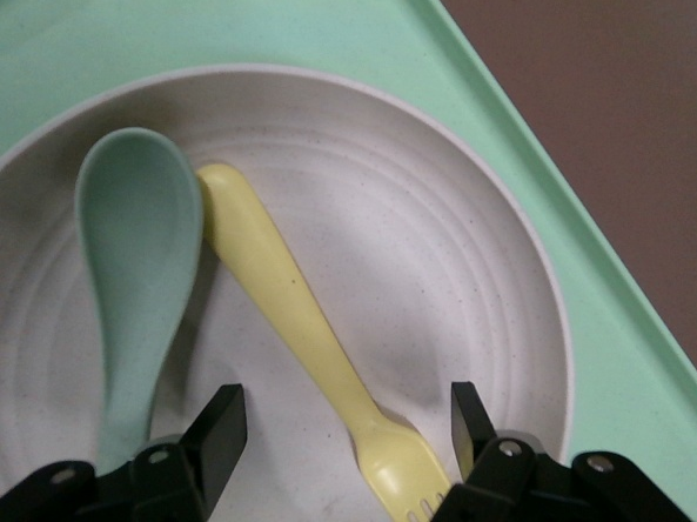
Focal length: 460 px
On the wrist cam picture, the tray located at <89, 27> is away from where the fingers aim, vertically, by 13.3 cm up.
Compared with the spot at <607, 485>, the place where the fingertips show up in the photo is higher.
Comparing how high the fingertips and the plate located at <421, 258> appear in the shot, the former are lower.
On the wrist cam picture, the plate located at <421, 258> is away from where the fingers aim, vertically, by 5.3 cm up.
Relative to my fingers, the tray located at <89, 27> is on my left.
